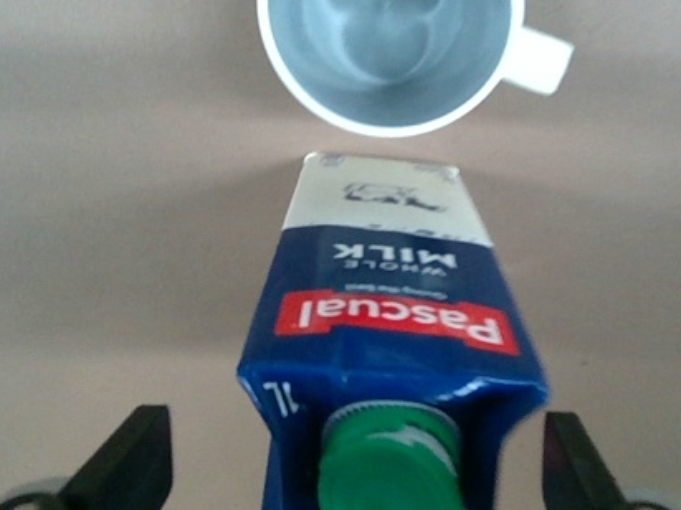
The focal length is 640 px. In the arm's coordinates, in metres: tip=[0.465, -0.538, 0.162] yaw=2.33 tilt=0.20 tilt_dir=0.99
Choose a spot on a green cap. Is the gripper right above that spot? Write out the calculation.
Green cap: pixel (390, 502)
Spot straight below the gripper: (358, 447)
Gap right in the picture: about 0.007 m
Gap up in the picture: about 0.013 m, ignoring height (the point only appears below the landing spot because of the viewpoint)
Picture right, in the arm's axes = (cos(yaw), sin(yaw)) = (cos(2.33), sin(2.33)) = (-0.688, 0.725)
Picture up, in the arm's axes = (-sin(yaw), cos(yaw)) = (-0.725, -0.688)
Move = gap right * picture right + gap up * picture up = 0.007 * (-0.688, 0.725) + 0.013 * (-0.725, -0.688) = (-0.014, -0.004) m
Goal = tip + move = (0.465, -0.538) + (-0.014, -0.004) = (0.451, -0.542) m
Distance to move = sqrt((-0.014)^2 + (-0.004)^2) = 0.015 m
Lined up (within 0.02 m)? 0.015 < 0.02, so yes
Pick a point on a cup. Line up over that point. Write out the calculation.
Cup: pixel (390, 7)
Spot straight below the gripper: (358, 447)
Gap right in the picture: about 0.016 m
Gap up in the picture: about 0.110 m
Picture right, in the arm's axes = (cos(yaw), sin(yaw)) = (cos(2.33), sin(2.33)) = (-0.688, 0.725)
Picture up, in the arm's axes = (-sin(yaw), cos(yaw)) = (-0.725, -0.688)
Move = gap right * picture right + gap up * picture up = 0.016 * (-0.688, 0.725) + 0.110 * (-0.725, -0.688) = (-0.091, -0.064) m
Goal = tip + move = (0.465, -0.538) + (-0.091, -0.064) = (0.374, -0.602) m
Distance to move = sqrt((-0.091)^2 + (-0.064)^2) = 0.111 m
Lined up before the move (within 0.02 m)? 0.111 >= 0.02, so no
